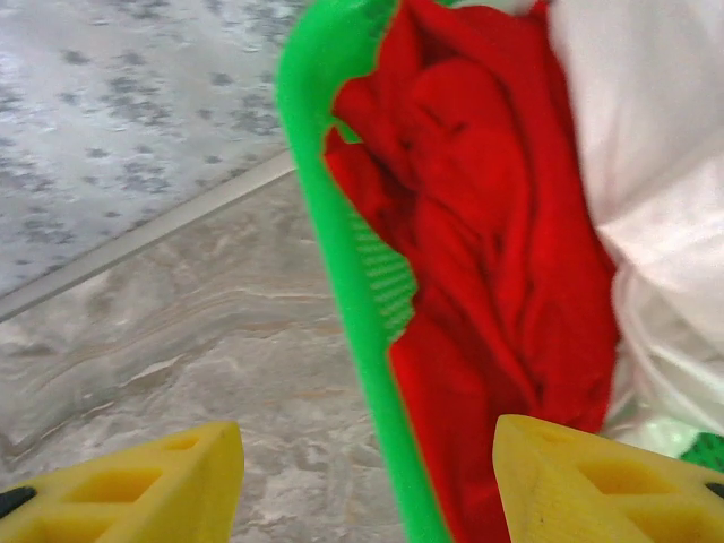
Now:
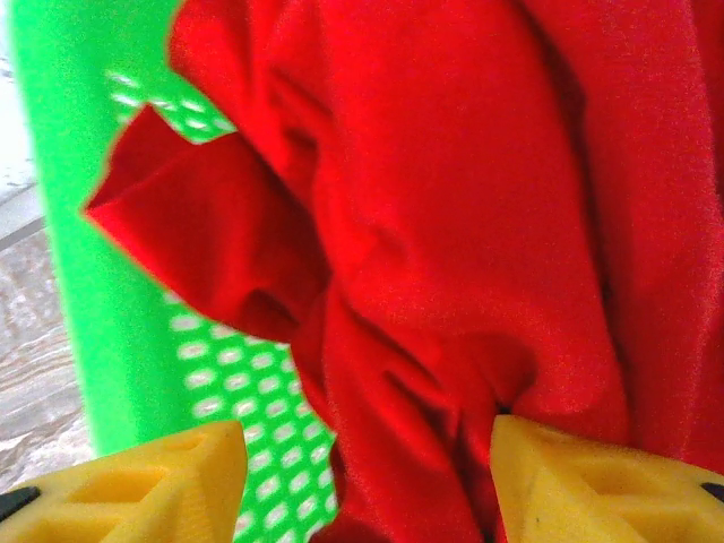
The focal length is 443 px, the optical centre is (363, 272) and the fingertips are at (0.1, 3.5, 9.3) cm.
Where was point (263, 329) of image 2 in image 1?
[381, 226]
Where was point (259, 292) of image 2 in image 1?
[382, 212]
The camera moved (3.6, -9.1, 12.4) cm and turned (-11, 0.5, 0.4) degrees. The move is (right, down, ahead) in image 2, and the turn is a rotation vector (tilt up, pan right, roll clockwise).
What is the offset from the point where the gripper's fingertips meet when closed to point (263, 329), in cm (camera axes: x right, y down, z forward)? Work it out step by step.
Same point in image 1: (381, 226)
Lens distortion: small
Corrected for the turn = (381, 226) rotated by (11, -0.5, -0.4) degrees = (377, 137)
Disparity in y = 137 - 329 = -192 px
Pixels from centre = 137 - 272 = -135 px
Depth = (focal length · move down - pixels from centre · move ahead) / disparity = (443 · (-9.1) - (-135) · 12.4) / (-192) = (-4031.3 - (-1674)) / (-192) = -2357.3 / (-192) = 12.3 cm
Right of the camera = (x - centre x) · depth / focal length = (263 - 363) · 12.3 / 443 = -2.8 cm
Down from the camera = (y - centre y) · depth / focal length = (329 - 272) · 12.3 / 443 = 1.6 cm
Offset = (right, down, depth) - fingertips = (-2.8, 1.6, 12.3) - (0.1, 3.5, 9.3) = (-2.9, -1.9, 3.0) cm
Would closing now pinch that exact spot? no
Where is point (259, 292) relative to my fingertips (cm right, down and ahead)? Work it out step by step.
Same point in image 1: (382, 212)
Lens distortion: small
Corrected for the turn = (382, 212) rotated by (11, -0.5, -0.4) degrees = (378, 122)
Disparity in y = 122 - 292 = -170 px
Pixels from centre = 122 - 272 = -150 px
Depth = (focal length · move down - pixels from centre · move ahead) / disparity = (443 · (-9.1) - (-150) · 12.4) / (-170) = (-4031.3 - (-1860)) / (-170) = -2171.3 / (-170) = 12.8 cm
Right of the camera = (x - centre x) · depth / focal length = (259 - 363) · 12.8 / 443 = -3.0 cm
Down from the camera = (y - centre y) · depth / focal length = (292 - 272) · 12.8 / 443 = 0.6 cm
Offset = (right, down, depth) - fingertips = (-3.0, 0.6, 12.8) - (0.1, 3.5, 9.3) = (-3.1, -2.9, 3.5) cm
Would closing now pinch that exact spot? no
